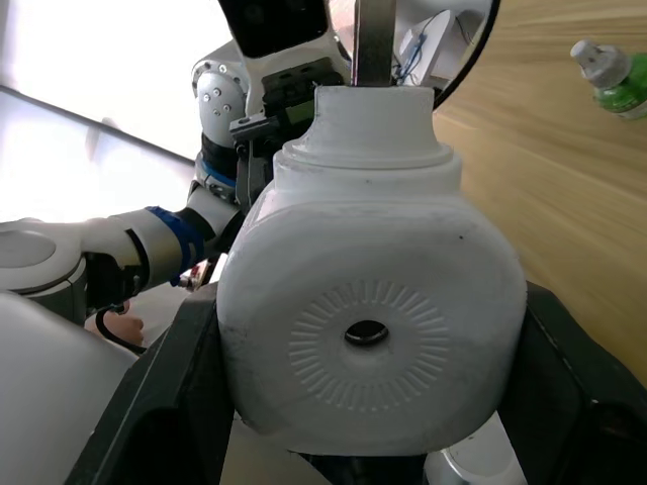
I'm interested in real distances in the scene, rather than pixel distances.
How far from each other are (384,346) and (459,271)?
0.84 inches

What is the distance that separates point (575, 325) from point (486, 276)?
0.018 m

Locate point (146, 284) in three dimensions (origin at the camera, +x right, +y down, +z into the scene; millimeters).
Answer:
(-132, 32, 292)

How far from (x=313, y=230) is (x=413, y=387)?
0.038 meters

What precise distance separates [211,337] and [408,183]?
45 mm

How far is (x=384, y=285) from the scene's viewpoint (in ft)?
0.223

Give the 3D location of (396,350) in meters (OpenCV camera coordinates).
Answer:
(0.014, 0.020, 0.075)

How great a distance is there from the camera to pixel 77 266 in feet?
0.815

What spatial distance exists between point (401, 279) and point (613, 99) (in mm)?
335

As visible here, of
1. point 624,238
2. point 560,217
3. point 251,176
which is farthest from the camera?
point 560,217

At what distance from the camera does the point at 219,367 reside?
73mm

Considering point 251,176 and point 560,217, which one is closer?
point 251,176

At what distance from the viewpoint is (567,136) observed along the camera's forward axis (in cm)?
36.0

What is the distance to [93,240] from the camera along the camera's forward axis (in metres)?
0.267

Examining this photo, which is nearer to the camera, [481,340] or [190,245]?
[481,340]

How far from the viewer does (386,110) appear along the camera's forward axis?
6.7cm

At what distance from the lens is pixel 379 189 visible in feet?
0.223

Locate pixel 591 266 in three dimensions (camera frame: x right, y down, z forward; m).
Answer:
(0.203, 0.018, 0.294)

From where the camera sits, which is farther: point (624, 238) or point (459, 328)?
point (624, 238)

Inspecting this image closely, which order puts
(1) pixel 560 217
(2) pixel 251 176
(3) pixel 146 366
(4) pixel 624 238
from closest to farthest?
1. (3) pixel 146 366
2. (2) pixel 251 176
3. (4) pixel 624 238
4. (1) pixel 560 217

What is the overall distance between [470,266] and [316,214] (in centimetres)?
2.7

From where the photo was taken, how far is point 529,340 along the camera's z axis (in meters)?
0.072

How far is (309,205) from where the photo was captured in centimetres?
6.7
